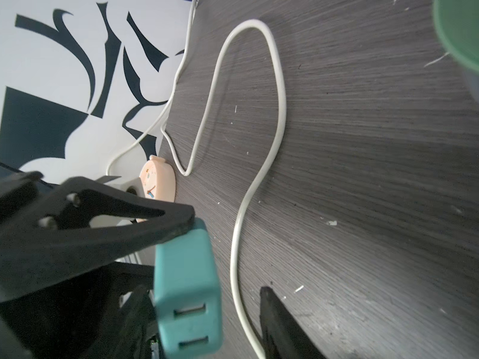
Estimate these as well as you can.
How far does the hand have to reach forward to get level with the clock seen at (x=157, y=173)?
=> 266mm
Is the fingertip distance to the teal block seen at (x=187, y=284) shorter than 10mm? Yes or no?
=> no
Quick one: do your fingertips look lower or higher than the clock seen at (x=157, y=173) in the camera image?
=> lower
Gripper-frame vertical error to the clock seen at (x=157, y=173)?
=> 63mm down
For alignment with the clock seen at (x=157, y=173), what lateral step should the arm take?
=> 100mm left
